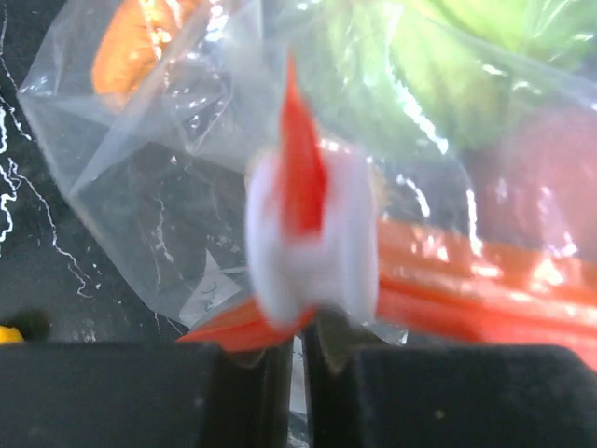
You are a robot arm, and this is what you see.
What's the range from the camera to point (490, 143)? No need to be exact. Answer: 191 mm
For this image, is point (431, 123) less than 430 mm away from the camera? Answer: Yes
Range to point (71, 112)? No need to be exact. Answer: 165 mm
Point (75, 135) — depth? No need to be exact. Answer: 167 mm
